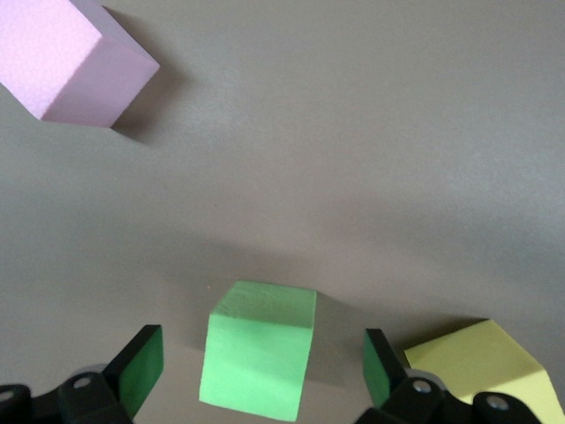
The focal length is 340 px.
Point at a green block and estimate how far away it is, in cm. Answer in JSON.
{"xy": [261, 322], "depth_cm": 19.0}
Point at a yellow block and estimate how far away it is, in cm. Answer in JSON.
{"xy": [478, 358], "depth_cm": 20.7}
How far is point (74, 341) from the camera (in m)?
0.276
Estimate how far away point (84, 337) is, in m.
0.275
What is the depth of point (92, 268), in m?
0.264
